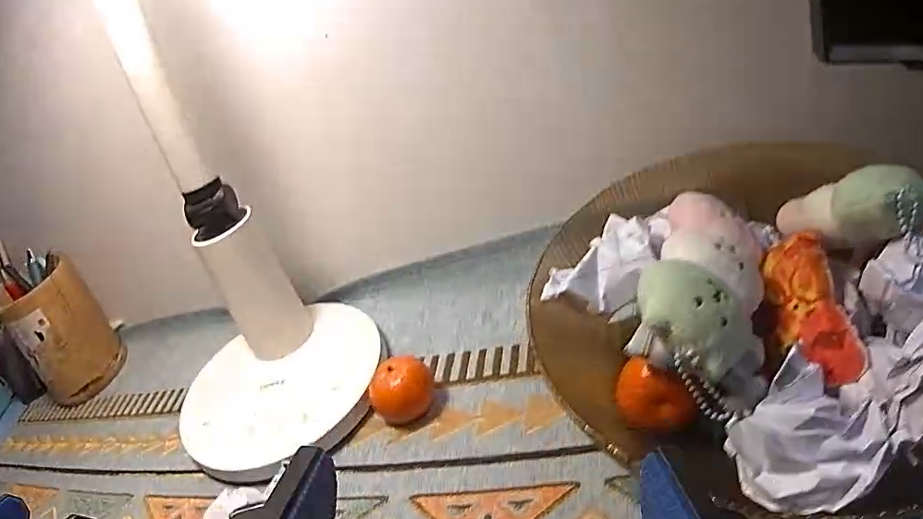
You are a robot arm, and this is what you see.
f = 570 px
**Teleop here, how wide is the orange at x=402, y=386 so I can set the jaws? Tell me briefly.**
My estimate is 3.8cm.

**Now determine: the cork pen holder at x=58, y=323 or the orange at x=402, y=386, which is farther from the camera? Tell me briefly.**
That would be the cork pen holder.

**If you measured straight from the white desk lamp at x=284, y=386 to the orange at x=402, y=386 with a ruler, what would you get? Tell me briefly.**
Around 9.6cm, point to point.

